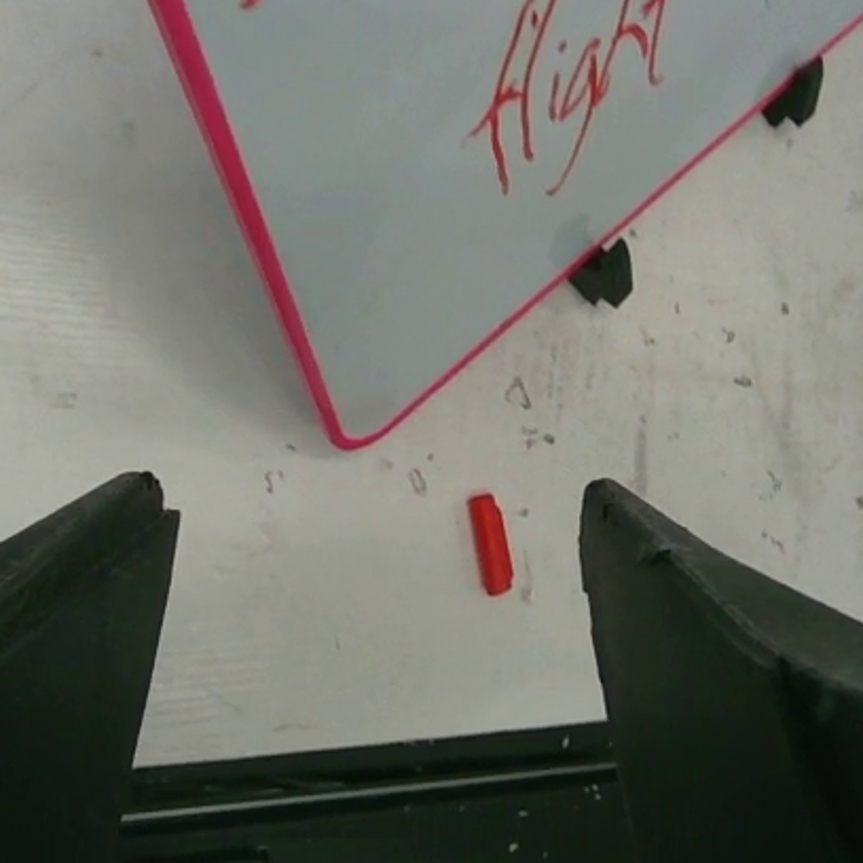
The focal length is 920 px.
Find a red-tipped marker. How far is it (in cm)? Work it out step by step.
Location: (483, 510)
Edge pixels: (482, 493), (500, 593)
Size in the image = √((500 − 482)² + (593 − 493)²) = 102 px
Real size ≈ 4.4 cm
Depth = focal length × real size / size in the image = 920 × 4.4 / 102 = 39.7 cm
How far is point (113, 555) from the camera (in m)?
0.118
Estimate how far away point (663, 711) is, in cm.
10.1
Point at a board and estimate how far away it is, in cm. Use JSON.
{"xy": [476, 45], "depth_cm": 24.8}
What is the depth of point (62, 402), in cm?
33.8
